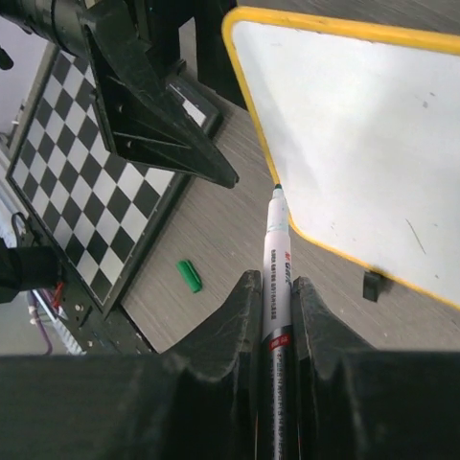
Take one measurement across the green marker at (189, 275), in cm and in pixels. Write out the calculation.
True size ≈ 4.0 cm
Endpoints: (181, 261), (199, 290)
Apparent size = √((199 − 181)² + (290 − 261)²) = 34 px
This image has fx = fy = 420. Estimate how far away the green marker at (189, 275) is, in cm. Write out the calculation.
Depth = focal length × true size ÷ apparent size = 420 × 4.0 ÷ 34 = 49.4 cm
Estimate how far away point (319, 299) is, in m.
0.119
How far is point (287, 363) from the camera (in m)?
0.109
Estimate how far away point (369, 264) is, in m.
0.343
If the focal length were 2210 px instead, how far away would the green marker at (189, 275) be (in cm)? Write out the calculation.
Depth = focal length × true size ÷ apparent size = 2210 × 4.0 ÷ 34 = 260.0 cm
